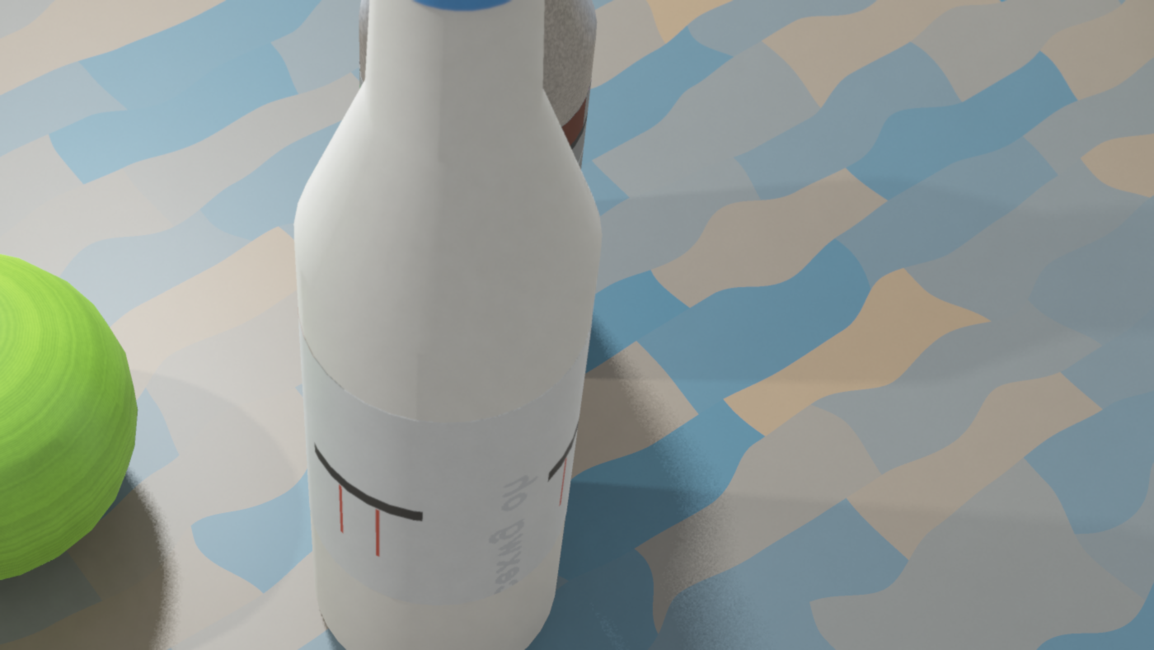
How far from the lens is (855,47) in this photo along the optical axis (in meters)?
0.637

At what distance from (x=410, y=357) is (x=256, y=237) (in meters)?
0.195

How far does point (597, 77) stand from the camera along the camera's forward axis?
2.042ft

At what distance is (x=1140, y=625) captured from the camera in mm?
528

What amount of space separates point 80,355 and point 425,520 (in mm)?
95

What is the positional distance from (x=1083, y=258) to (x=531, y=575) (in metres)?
0.207

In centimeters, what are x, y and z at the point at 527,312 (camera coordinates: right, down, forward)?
(-0.9, -0.2, 39.3)

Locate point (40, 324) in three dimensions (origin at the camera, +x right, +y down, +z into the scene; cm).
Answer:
(-12.1, 0.0, 47.5)

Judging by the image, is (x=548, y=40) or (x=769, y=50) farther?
(x=769, y=50)

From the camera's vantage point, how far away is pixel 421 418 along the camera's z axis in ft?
1.346

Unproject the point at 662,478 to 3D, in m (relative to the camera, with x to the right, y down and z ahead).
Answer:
(0.022, 0.040, 0.543)

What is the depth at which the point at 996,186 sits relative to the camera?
0.609 m

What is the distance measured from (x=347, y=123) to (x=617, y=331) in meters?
0.196

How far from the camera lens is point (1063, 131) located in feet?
2.045

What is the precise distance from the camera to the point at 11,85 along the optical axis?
60.4 cm

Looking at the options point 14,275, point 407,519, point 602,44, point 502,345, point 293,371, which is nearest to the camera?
point 502,345

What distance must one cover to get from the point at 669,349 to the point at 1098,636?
13.4 cm

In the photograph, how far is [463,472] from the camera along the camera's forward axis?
0.427 m

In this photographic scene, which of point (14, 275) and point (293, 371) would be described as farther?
point (293, 371)

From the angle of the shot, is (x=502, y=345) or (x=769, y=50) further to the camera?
(x=769, y=50)

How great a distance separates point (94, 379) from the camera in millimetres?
479

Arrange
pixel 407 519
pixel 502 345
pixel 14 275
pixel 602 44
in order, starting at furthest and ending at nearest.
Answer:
pixel 602 44 → pixel 14 275 → pixel 407 519 → pixel 502 345

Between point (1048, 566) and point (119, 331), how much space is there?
0.250 meters
